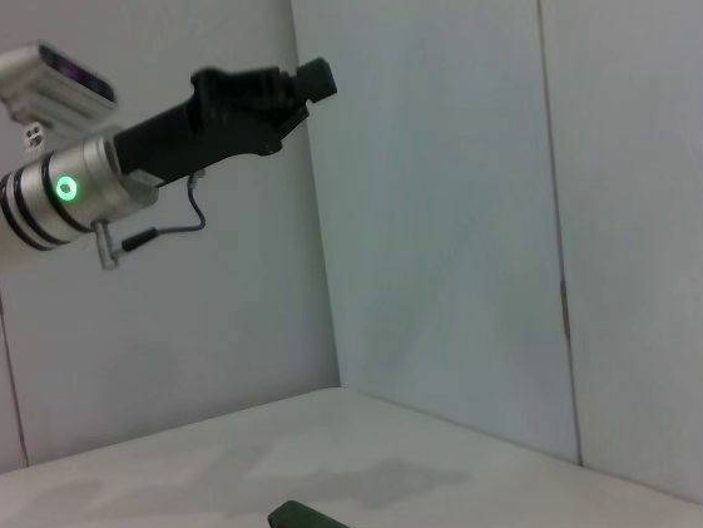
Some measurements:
Q: Which would the camera see as farther away: pixel <499, 405> or pixel <598, 336>?
A: My answer is pixel <499, 405>.
Q: Distance between pixel <499, 405> and pixel <39, 247> please
Measure in centimetres.
A: Around 40.4 centimeters.
Q: Distance from camera to pixel <305, 250>: does it exceed 200 centimeters? Answer yes or no.
A: no
